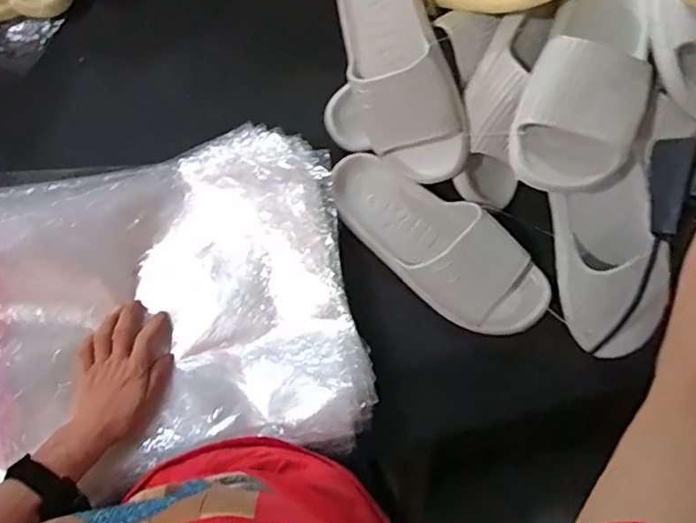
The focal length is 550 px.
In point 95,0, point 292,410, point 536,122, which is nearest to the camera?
point 536,122

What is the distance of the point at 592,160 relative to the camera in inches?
21.08

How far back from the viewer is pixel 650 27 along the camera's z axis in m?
0.567

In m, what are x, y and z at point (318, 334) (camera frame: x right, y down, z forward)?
(-0.032, 0.076, 0.588)

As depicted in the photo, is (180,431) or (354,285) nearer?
(180,431)

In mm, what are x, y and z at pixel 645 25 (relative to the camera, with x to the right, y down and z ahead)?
(296, -237, 569)

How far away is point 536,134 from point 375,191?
18.6 cm

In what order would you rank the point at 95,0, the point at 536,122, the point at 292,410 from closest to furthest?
the point at 536,122
the point at 292,410
the point at 95,0

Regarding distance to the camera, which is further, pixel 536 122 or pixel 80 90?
pixel 80 90

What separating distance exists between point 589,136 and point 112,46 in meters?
0.568

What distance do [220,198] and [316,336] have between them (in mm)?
183

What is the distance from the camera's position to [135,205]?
1.930ft

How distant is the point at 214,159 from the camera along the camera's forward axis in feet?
1.983

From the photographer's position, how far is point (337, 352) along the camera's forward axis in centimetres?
57.8

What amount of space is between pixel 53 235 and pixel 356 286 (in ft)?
1.130

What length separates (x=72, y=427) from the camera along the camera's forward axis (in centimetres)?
52.7

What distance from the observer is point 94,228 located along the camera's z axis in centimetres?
57.5

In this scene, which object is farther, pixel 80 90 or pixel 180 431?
pixel 80 90

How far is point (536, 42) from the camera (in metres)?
0.594

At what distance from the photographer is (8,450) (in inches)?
21.63

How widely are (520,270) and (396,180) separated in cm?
16.8

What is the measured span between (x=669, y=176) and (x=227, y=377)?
44.3 centimetres

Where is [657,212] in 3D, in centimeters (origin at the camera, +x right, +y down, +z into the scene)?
(21.3, -3.4, 40.2)
